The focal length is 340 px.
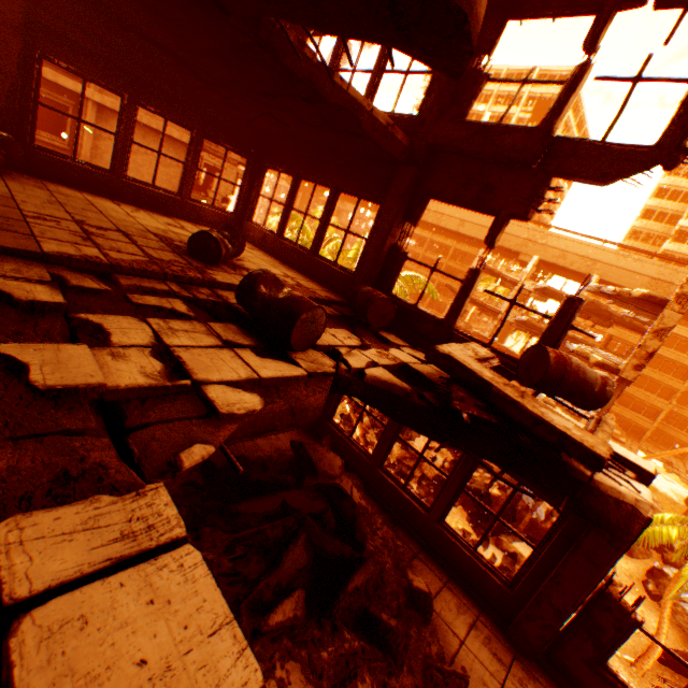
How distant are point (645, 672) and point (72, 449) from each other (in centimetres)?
2170

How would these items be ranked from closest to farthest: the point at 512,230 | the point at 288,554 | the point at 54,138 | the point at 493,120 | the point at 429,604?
the point at 288,554 < the point at 429,604 < the point at 54,138 < the point at 512,230 < the point at 493,120

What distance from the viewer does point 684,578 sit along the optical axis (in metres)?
10.5

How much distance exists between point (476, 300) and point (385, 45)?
31829 mm

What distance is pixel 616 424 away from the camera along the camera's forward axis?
4494 cm

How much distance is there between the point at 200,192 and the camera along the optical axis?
2939 cm

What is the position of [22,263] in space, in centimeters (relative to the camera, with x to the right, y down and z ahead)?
(-286, -71, 306)

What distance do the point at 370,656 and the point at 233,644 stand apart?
3297mm

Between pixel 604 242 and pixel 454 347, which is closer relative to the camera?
pixel 454 347

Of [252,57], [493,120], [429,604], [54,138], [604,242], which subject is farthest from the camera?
[493,120]

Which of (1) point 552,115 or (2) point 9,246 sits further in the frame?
(1) point 552,115

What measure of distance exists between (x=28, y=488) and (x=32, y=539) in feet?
1.10

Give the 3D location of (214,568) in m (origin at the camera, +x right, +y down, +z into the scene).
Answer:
(-1.27, 2.20, 3.38)

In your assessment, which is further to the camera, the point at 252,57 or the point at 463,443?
the point at 252,57

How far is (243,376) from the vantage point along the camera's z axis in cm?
275

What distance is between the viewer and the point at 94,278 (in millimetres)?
3389

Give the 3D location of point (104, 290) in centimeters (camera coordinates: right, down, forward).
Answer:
(-227, -51, 327)

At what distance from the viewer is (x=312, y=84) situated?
167 inches

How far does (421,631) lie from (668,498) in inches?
1777

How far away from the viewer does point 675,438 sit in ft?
152

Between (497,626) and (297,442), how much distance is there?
398 cm

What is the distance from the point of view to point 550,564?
15.4 ft

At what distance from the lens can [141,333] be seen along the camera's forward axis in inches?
108
